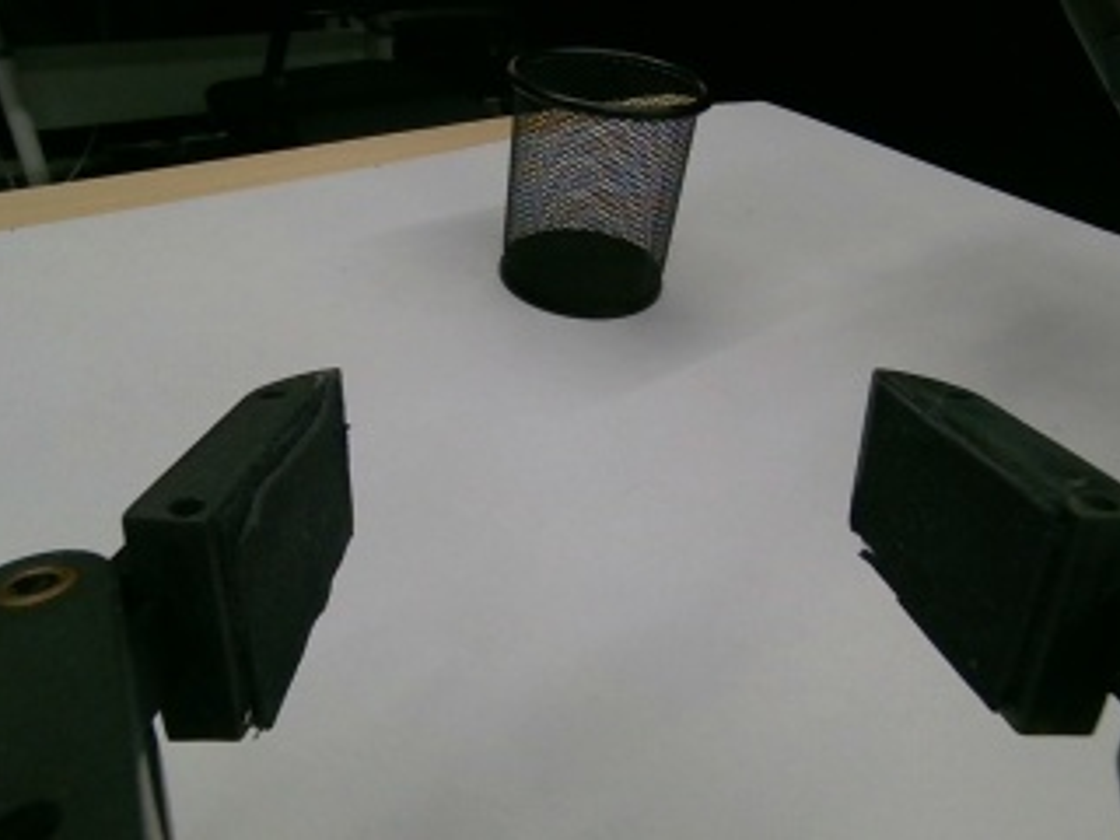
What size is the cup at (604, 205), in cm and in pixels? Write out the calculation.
Real size ≈ 12.7 cm
Edge pixels: (600, 317), (610, 51)
Size in the image = √((610 - 600)² + (317 - 51)²) = 266 px
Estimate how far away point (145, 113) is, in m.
1.50
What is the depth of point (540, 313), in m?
0.36
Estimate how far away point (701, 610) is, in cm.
23.5
